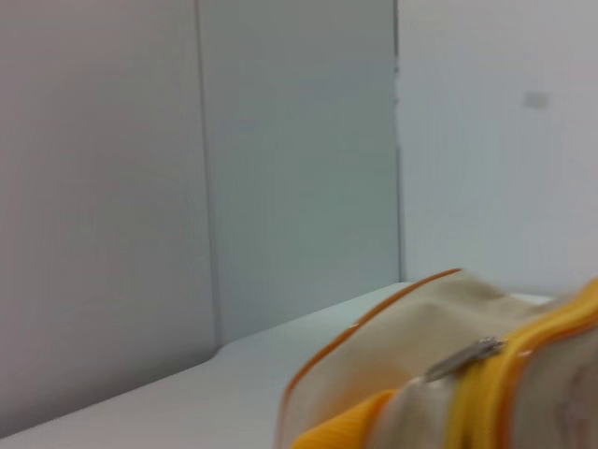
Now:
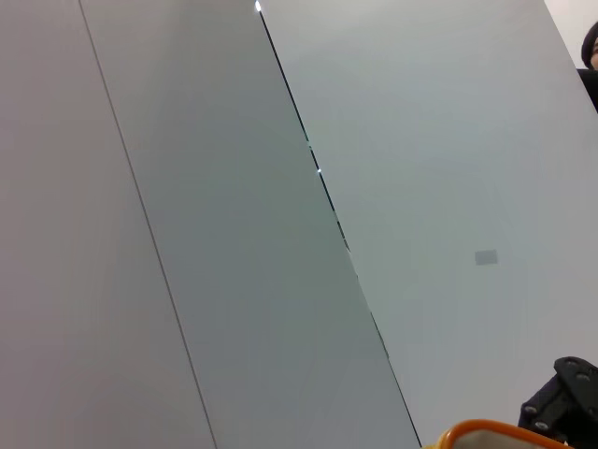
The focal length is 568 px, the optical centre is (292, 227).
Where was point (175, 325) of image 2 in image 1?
[206, 48]
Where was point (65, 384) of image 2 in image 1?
[83, 58]
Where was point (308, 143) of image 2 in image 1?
out of view
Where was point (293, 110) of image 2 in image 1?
out of view
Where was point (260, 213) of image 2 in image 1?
out of view
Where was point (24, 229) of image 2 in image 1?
out of view
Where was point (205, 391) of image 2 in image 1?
[220, 125]
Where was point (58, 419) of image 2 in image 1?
[70, 87]
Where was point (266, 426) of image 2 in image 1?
[271, 182]
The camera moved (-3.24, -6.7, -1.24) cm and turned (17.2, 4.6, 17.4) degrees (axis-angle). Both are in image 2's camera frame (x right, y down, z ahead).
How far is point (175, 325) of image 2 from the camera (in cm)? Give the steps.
Same point in image 1: (206, 48)
Lens distortion: small
Without the rotation = (206, 48) rotated by (-17.2, -4.6, -17.4) degrees = (140, 260)
Disparity in y = 260 - 325 = -65 px
Pixels from centre = 260 - 227 = 33 px
Depth = (focal length * move down - pixels from centre * move ahead) / disparity = (568 * (-6.7) - 33 * (-1.24)) / (-65) = (-3805.6 - (-40.92)) / (-65) = -3764.68 / (-65) = 57.9 cm
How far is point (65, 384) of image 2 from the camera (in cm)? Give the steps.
Same point in image 1: (83, 58)
Lens distortion: small
Without the rotation = (83, 58) rotated by (-17.2, -4.6, -17.4) degrees = (20, 305)
Disparity in y = 305 - 384 = -79 px
Pixels from centre = 305 - 227 = 78 px
Depth = (focal length * move down - pixels from centre * move ahead) / disparity = (568 * (-6.7) - 78 * (-1.24)) / (-79) = (-3805.6 - (-96.72)) / (-79) = -3708.88 / (-79) = 46.9 cm
